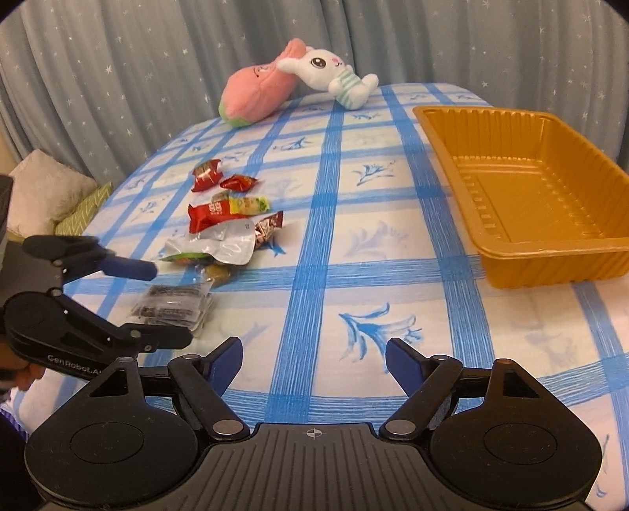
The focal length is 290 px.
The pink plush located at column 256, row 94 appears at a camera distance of 50.8 centimeters.
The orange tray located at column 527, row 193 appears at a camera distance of 25.4 centimeters.
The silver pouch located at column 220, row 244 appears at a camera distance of 26.6 centimeters.
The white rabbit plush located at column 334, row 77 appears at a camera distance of 47.0 centimeters.
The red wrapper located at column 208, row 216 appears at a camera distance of 29.4 centimeters.
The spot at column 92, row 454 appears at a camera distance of 3.8 centimeters.
